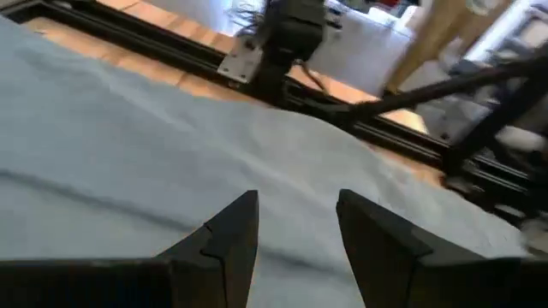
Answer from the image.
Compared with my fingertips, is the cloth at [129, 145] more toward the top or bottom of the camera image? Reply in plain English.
The cloth at [129, 145] is closer to the top edge than the fingertips.

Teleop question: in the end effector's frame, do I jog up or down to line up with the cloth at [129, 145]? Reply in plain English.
It's down in the gripper's frame.

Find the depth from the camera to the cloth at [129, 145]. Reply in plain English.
277 millimeters, roughly.

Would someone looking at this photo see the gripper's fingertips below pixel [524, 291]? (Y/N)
N.

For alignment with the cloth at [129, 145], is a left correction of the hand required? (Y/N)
Y

